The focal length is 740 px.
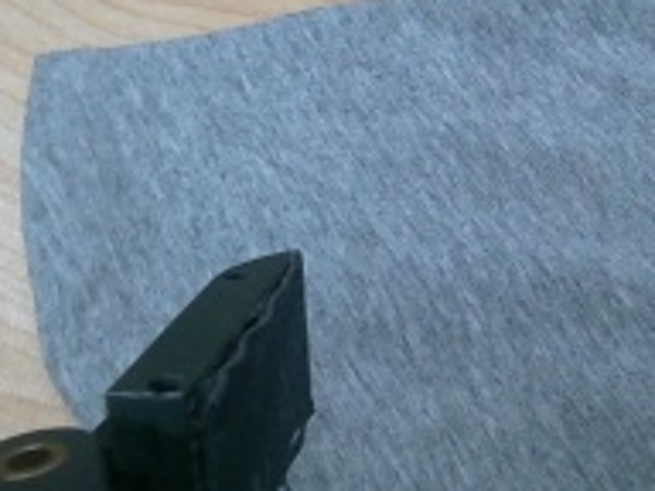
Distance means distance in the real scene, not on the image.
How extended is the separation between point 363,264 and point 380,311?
0.033ft

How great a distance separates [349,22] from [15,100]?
7.1cm

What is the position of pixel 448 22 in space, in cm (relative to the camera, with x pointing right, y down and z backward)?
(2.7, -5.0, -16.3)

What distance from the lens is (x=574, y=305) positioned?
129 millimetres

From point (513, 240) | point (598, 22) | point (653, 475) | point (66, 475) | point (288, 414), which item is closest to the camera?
point (66, 475)

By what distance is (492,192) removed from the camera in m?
0.142

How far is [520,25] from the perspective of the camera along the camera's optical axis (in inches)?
6.29

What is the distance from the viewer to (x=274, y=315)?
87 millimetres

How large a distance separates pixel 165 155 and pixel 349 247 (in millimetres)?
41

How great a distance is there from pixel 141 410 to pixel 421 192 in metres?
0.086

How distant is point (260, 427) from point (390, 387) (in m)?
0.048

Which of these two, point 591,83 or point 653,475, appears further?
point 591,83

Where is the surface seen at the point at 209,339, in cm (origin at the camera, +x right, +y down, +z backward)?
(-1.1, 0.9, -7.8)

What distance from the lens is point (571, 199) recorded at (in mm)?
139

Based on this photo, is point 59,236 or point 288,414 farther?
point 59,236

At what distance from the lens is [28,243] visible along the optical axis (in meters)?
0.145

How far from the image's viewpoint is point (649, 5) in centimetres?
15.5

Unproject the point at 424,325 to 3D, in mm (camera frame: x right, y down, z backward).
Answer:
(17, 14, -130)

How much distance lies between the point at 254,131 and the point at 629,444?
9.3 cm

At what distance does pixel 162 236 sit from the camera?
14.3 centimetres

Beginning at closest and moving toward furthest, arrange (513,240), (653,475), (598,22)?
(653,475)
(513,240)
(598,22)

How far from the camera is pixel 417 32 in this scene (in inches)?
6.41
